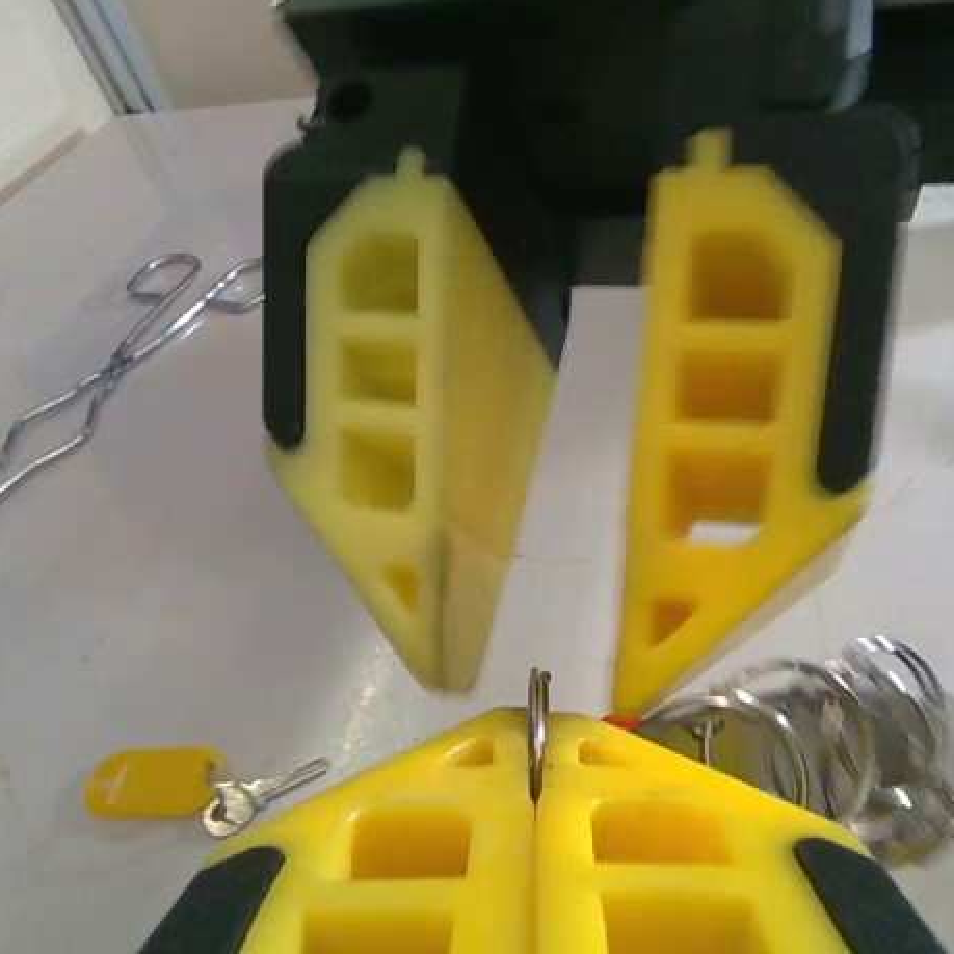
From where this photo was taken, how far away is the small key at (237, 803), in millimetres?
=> Maybe 250 millimetres.
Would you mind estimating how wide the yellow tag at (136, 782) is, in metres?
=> It measures about 0.022 metres.
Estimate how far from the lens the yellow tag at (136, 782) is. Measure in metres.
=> Estimated at 0.258 metres.
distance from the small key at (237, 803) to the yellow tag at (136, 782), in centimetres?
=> ~3.7 centimetres
